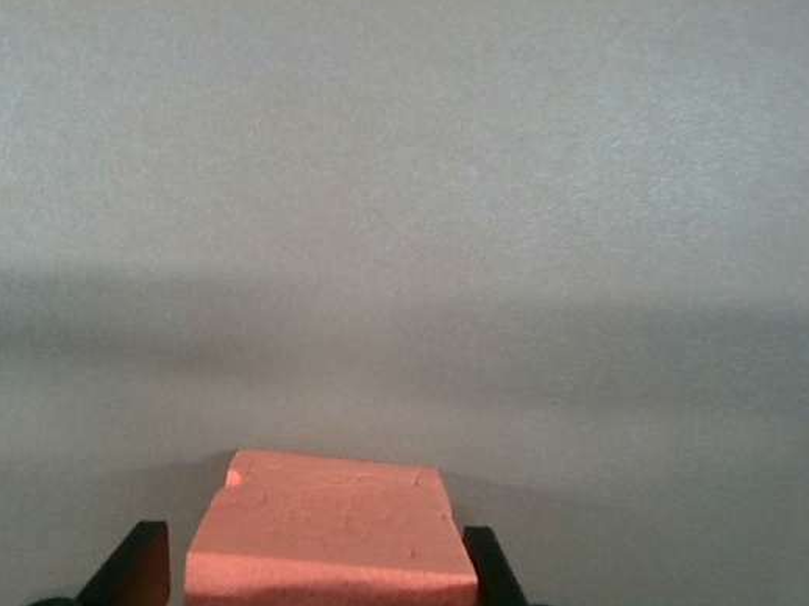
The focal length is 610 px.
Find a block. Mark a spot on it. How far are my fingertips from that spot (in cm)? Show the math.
Where the fingertips would meet: at (315, 569), depth ≈ 16.4 cm
Block: at (333, 580), depth ≈ 11.9 cm
Ahead = object depth - fingertip depth = 11.9 - 16.4 = -4.5 cm
Right of the fingertips ≈ 0.6 cm
Down from the fingertips ≈ -1.5 cm
Distance = sqrt(ahead^2 + right^2 + down^2) = sqrt((-4.5)^2 + 0.6^2 + (-1.5)^2) = 4.8 cm
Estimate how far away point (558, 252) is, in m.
0.17
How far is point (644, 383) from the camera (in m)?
0.17
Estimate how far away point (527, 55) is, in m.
0.16
